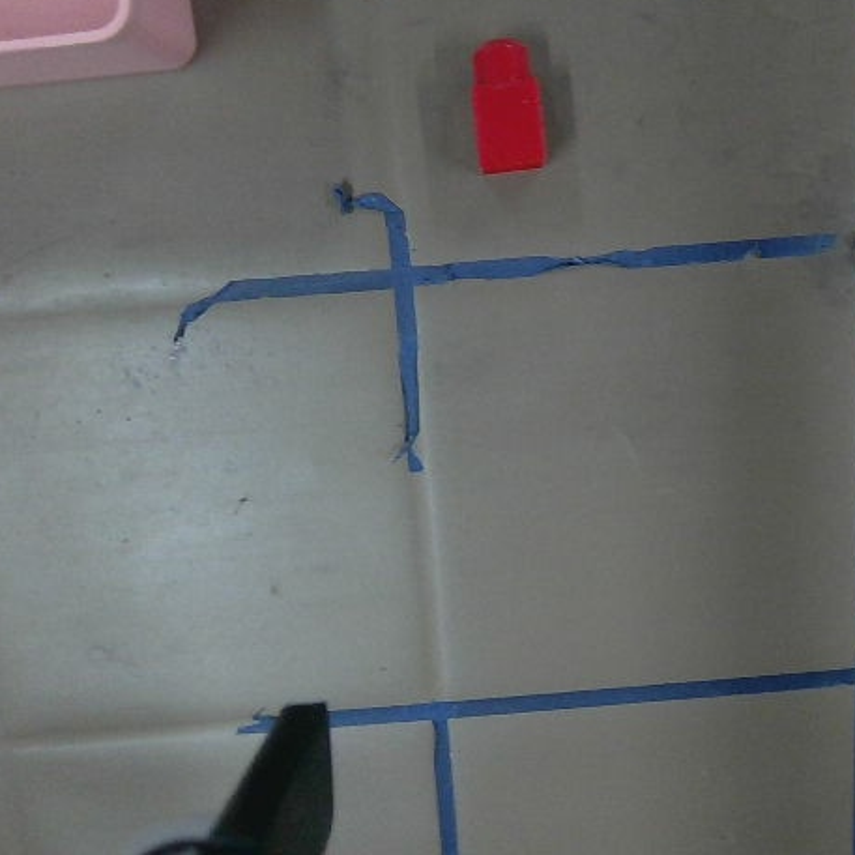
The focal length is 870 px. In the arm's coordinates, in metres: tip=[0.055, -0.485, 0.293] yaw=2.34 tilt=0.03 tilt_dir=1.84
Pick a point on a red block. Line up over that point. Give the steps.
Red block: at (507, 98)
Where the gripper would land: (537, 445)
Gap right in the picture ≈ -0.011 m
Gap up in the picture ≈ 0.168 m
Picture right, in the arm's axes = (cos(yaw), sin(yaw)) = (cos(2.34), sin(2.34)) = (-0.696, 0.718)
Picture up, in the arm's axes = (-sin(yaw), cos(yaw)) = (-0.718, -0.696)
Move = gap right × picture right + gap up × picture up = -0.011 × (-0.696, 0.718) + 0.168 × (-0.718, -0.696) = (-0.113, -0.125) m
Goal = tip + move = (0.055, -0.485) + (-0.113, -0.125) = (-0.058, -0.610) m
Distance to move = √((-0.113)² + (-0.125)²) = 0.169 m
Lined up already (within 0.02 m)? 0.169 ≥ 0.02, so no
